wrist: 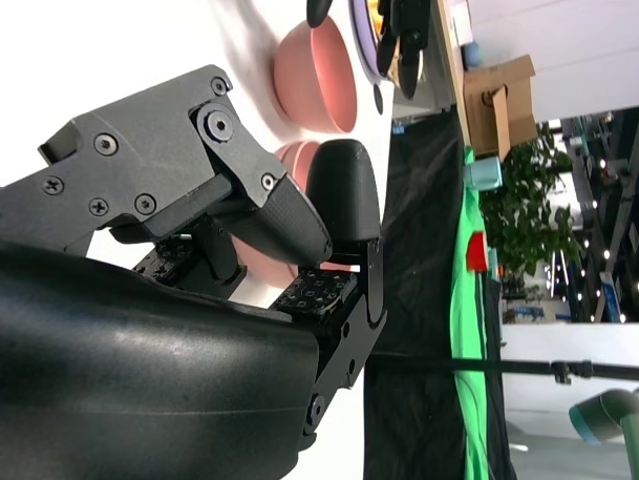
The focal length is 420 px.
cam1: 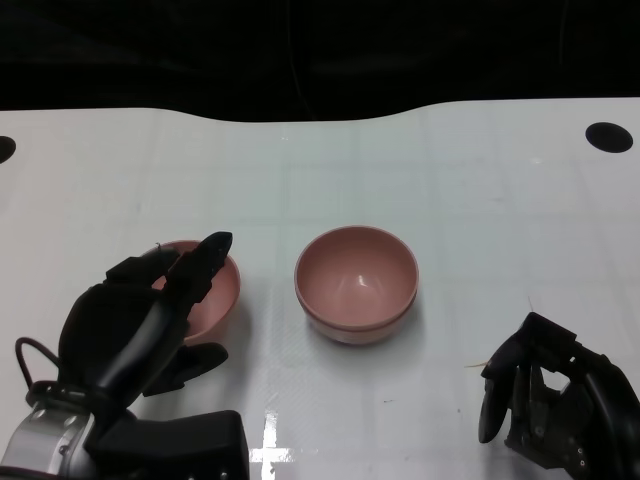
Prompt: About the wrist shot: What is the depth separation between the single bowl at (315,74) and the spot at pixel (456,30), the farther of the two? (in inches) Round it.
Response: 49 inches

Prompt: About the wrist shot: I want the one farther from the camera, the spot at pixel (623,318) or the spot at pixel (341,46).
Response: the spot at pixel (623,318)

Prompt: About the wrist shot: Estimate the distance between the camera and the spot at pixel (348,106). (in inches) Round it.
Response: 18 inches

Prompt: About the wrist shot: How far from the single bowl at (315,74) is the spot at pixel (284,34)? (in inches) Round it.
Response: 4 inches

